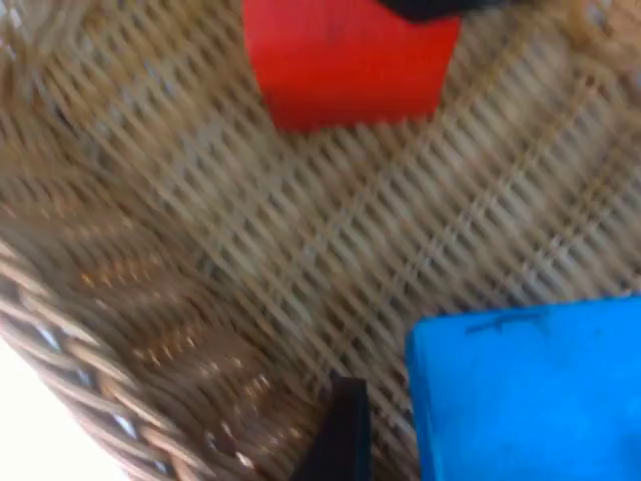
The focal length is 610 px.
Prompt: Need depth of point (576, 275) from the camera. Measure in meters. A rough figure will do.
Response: 0.17 m.

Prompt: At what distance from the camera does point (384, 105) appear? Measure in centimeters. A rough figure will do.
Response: 16 cm.

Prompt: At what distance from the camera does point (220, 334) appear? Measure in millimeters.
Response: 168 mm.

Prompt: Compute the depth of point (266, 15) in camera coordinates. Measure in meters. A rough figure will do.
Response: 0.13 m.

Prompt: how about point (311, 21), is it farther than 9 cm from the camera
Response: Yes.

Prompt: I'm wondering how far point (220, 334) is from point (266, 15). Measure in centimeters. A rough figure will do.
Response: 8 cm.

